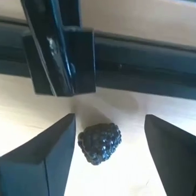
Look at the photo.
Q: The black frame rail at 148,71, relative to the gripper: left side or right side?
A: Right.
